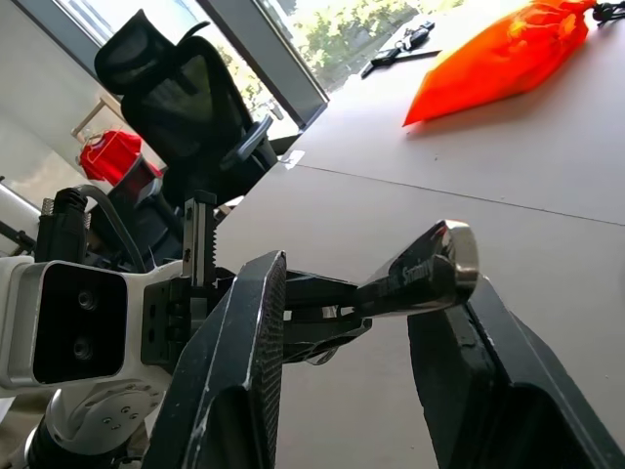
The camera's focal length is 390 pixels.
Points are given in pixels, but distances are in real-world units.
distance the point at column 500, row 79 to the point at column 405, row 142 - 13 cm
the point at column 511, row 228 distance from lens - 30 cm
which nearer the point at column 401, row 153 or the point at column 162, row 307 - the point at column 162, row 307
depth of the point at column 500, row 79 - 37 cm
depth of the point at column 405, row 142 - 47 cm
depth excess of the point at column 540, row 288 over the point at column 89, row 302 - 11 cm
